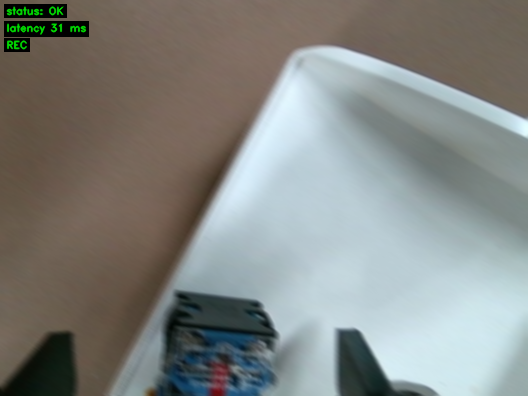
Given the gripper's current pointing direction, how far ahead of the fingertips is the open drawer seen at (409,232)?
approximately 0.015 metres

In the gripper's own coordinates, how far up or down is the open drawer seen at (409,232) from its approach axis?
up by 0.035 metres

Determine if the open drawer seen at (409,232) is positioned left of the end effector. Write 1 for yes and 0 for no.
0

